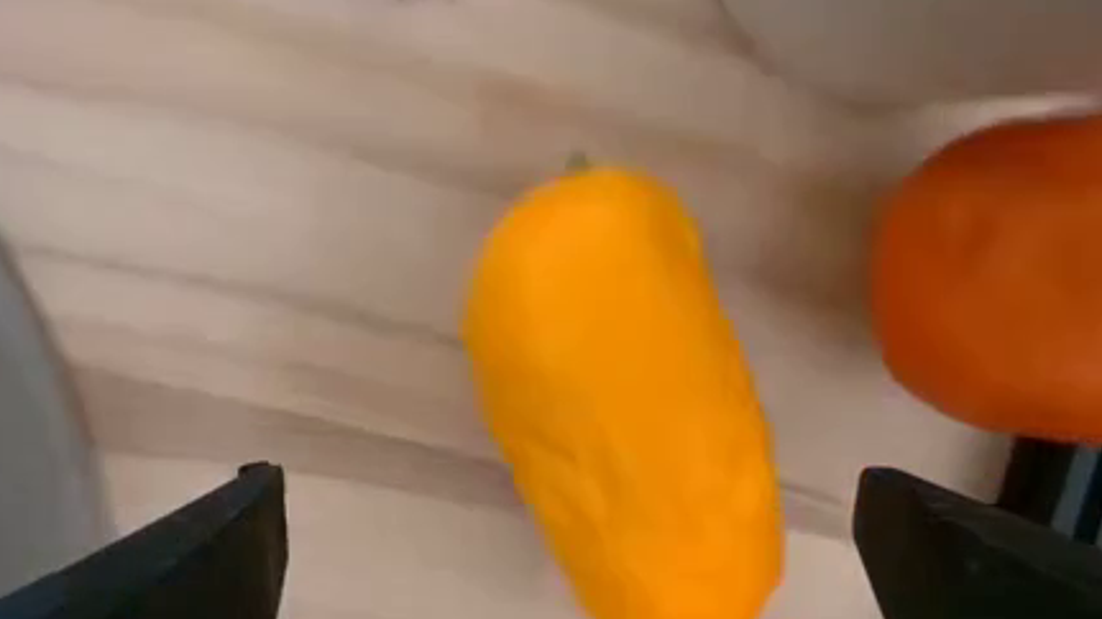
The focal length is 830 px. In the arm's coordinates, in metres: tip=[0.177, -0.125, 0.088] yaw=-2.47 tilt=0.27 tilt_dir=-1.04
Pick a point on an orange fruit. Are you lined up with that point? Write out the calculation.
Orange fruit: pixel (1080, 274)
Where the gripper would land: (552, 431)
Offset right in the image: about 0.096 m
Offset up in the image: about 0.031 m
Image right, in the arm's axes = (cos(yaw), sin(yaw)) = (cos(-2.47), sin(-2.47)) = (-0.783, -0.622)
Image up, in the arm's axes = (-sin(yaw), cos(yaw)) = (0.622, -0.783)
Move = offset right * image right + offset up * image up = 0.096 * (-0.783, -0.622) + 0.031 * (0.622, -0.783) = (-0.056, -0.084) m
Goal = tip + move = (0.177, -0.125) + (-0.056, -0.084) = (0.121, -0.209) m
Distance to move = sqrt((-0.056)^2 + (-0.084)^2) = 0.101 m
Lined up (within 0.02 m)? 0.101 >= 0.02, so no
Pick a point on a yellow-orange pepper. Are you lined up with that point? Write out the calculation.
Yellow-orange pepper: pixel (630, 425)
Where the gripper would land: (552, 431)
Offset right in the image: about 0.014 m
Offset up in the image: about 0.002 m
Image right, in the arm's axes = (cos(yaw), sin(yaw)) = (cos(-2.47), sin(-2.47)) = (-0.783, -0.622)
Image up, in the arm's axes = (-sin(yaw), cos(yaw)) = (0.622, -0.783)
Move = offset right * image right + offset up * image up = 0.014 * (-0.783, -0.622) + 0.002 * (0.622, -0.783) = (-0.010, -0.010) m
Goal = tip + move = (0.177, -0.125) + (-0.010, -0.010) = (0.167, -0.135) m
Distance to move = sqrt((-0.010)^2 + (-0.010)^2) = 0.014 m
Lined up (within 0.02 m)? 0.014 < 0.02, so yes
